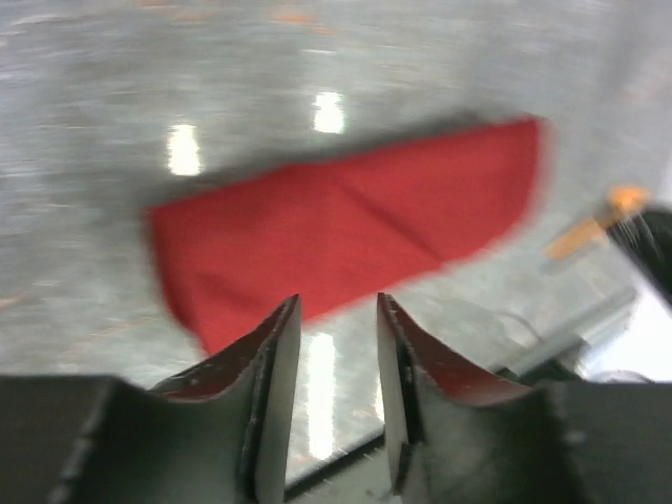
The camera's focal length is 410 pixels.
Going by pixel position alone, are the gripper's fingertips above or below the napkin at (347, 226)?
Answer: below
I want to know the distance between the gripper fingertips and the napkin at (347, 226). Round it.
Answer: 7 cm
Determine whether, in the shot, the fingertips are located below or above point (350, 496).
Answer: above
